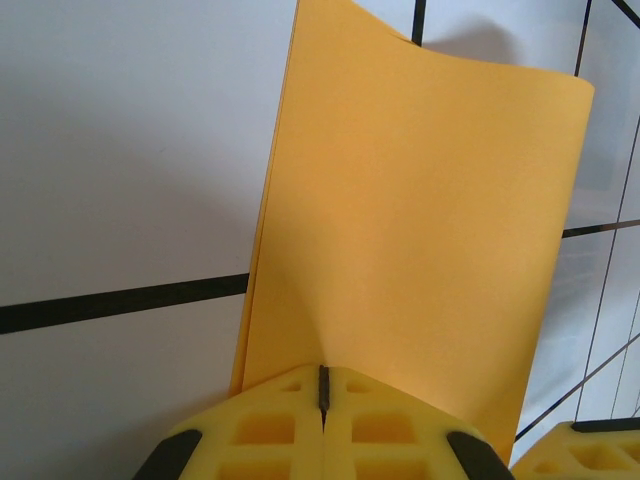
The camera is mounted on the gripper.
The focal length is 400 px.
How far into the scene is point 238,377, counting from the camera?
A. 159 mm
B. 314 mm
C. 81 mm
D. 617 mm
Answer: C. 81 mm
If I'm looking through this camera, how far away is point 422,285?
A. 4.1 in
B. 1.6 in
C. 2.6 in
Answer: A. 4.1 in
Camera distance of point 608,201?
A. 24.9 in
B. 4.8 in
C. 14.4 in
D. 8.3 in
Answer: D. 8.3 in
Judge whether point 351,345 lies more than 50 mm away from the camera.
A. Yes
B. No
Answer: A. Yes
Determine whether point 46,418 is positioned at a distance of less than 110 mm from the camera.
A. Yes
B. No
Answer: A. Yes
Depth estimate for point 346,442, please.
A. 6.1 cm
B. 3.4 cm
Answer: A. 6.1 cm
